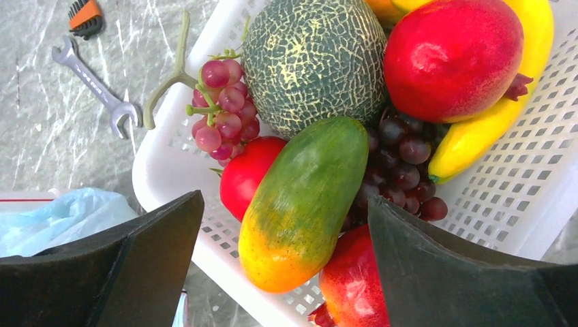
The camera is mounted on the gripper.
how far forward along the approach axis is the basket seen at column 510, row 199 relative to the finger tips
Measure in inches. Approx. 0.7 in
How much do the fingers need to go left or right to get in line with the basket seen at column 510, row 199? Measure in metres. Right 0.140 m
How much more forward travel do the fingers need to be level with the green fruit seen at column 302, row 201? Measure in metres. Approx. 0.005 m
